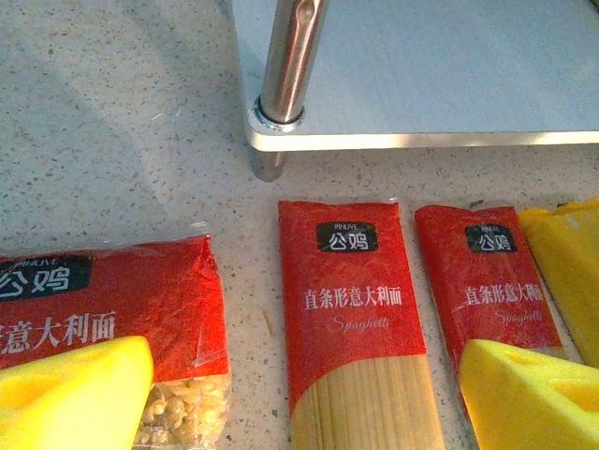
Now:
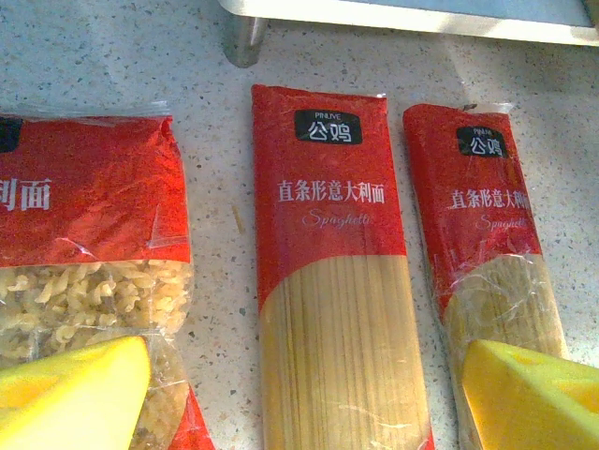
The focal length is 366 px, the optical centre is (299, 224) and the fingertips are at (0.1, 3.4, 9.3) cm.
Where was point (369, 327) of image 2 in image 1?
[394, 428]
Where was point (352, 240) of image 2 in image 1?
[373, 343]
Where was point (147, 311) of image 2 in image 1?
[193, 425]
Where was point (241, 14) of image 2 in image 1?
[266, 150]
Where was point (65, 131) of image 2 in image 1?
[125, 264]
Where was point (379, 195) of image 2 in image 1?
[396, 297]
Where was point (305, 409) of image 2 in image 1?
out of view
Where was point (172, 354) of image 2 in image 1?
out of view
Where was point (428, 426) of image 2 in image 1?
out of view
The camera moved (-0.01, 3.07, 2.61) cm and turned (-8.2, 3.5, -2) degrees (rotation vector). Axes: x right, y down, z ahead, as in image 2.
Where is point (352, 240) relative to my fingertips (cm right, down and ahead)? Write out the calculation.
Match in image 1: (373, 343)
Lens distortion: small
Corrected for the turn = (373, 343) rotated by (8.2, -3.5, 2) degrees = (345, 288)
Shift in y = 288 - 240 = 48 px
Pixels from centre = 288 - 224 = 64 px
Depth = (focal length * move down - pixels from centre * move ahead) / shift = (366 * 3.07 - 64 * 2.61) / 48 = (1123.62 - 167.04) / 48 = 956.58 / 48 = 19.9 cm
Right of the camera = (x - centre x) * depth / focal length = (352 - 299) * 19.9 / 366 = 2.9 cm
Down from the camera = (y - centre y) * depth / focal length = (240 - 224) * 19.9 / 366 = 0.9 cm
Offset = (right, down, depth) - fingertips = (2.9, 0.9, 19.9) - (0.1, 3.4, 9.3) = (2.8, -2.5, 10.6) cm
Between the fingers? no
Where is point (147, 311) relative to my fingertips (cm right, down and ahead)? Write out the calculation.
Match in image 1: (193, 425)
Lens distortion: small
Corrected for the turn = (193, 425) rotated by (8.2, -3.5, 2) degrees = (170, 361)
Shift in y = 361 - 311 = 50 px
Pixels from centre = 361 - 224 = 137 px
Depth = (focal length * move down - pixels from centre * move ahead) / shift = (366 * 3.07 - 137 * 2.61) / 50 = (1123.62 - 357.57) / 50 = 766.05 / 50 = 15.3 cm
Right of the camera = (x - centre x) * depth / focal length = (147 - 299) * 15.3 / 366 = -6.4 cm
Down from the camera = (y - centre y) * depth / focal length = (311 - 224) * 15.3 / 366 = 3.6 cm
Offset = (right, down, depth) - fingertips = (-6.4, 3.6, 15.3) - (0.1, 3.4, 9.3) = (-6.5, 0.2, 6.0) cm
Between the fingers? no
